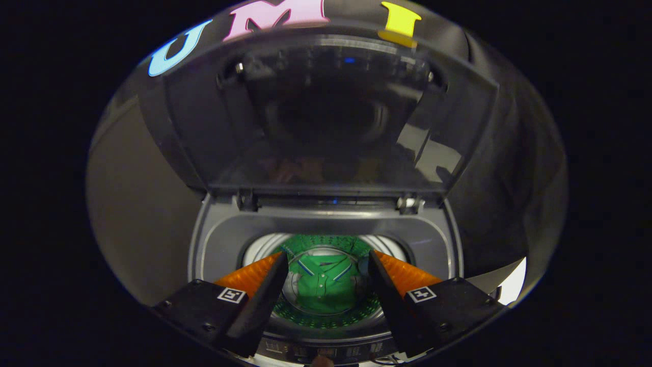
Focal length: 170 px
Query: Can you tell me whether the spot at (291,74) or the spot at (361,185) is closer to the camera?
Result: The spot at (291,74) is in front.
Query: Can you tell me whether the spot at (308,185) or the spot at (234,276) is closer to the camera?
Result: The spot at (234,276) is in front.
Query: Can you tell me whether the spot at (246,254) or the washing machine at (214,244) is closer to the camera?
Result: The washing machine at (214,244) is in front.
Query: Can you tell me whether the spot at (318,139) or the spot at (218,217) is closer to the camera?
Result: The spot at (318,139) is in front.
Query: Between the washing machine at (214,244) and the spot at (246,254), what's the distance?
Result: Roughly 6.6 cm.
